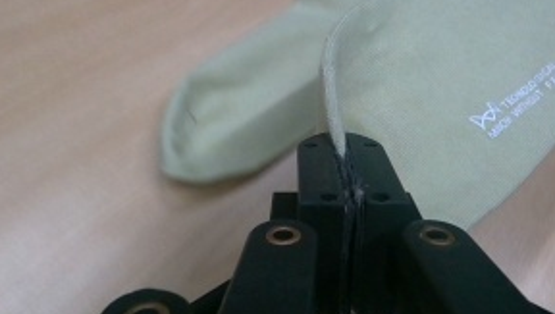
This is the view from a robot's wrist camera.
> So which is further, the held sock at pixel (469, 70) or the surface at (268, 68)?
surface at (268, 68)
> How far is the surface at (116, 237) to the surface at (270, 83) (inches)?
4
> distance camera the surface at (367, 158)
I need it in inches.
4
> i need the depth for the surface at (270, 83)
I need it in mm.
228
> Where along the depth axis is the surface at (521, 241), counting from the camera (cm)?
19
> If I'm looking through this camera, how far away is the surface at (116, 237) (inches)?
7
